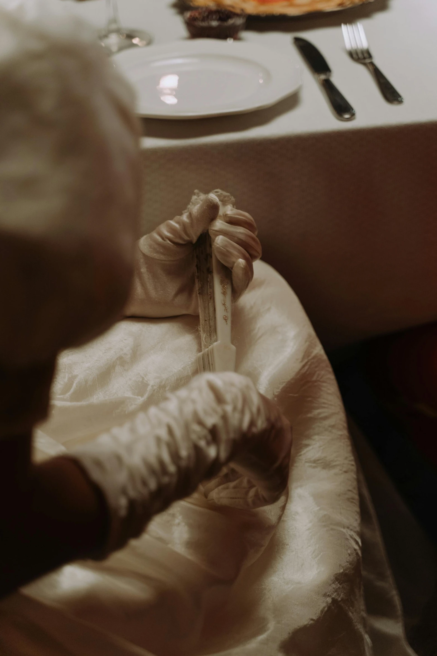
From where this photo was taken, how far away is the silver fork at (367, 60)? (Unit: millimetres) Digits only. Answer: 1177
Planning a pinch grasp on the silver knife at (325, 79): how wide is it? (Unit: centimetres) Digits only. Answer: 1.9
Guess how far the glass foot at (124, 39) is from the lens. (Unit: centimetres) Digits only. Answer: 123.9
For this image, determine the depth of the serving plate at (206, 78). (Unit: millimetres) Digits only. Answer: 1128
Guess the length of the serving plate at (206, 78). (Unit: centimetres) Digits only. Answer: 24.4
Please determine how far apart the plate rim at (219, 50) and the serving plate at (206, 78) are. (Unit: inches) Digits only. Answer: 2.9
